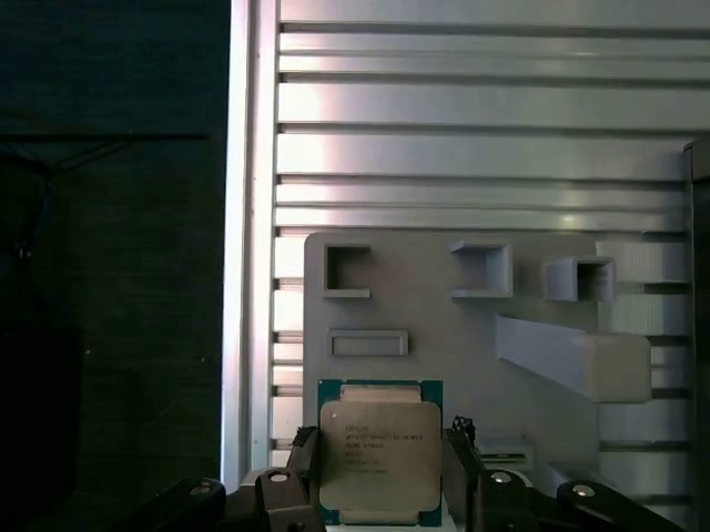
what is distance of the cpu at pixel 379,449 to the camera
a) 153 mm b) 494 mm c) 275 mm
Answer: a) 153 mm
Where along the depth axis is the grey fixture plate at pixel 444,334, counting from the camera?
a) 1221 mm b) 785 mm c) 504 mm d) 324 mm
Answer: d) 324 mm
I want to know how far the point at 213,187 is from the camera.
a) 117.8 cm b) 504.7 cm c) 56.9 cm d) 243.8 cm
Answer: a) 117.8 cm
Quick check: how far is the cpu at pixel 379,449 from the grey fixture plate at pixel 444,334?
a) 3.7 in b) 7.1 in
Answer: b) 7.1 in
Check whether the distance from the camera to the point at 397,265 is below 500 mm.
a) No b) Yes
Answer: b) Yes
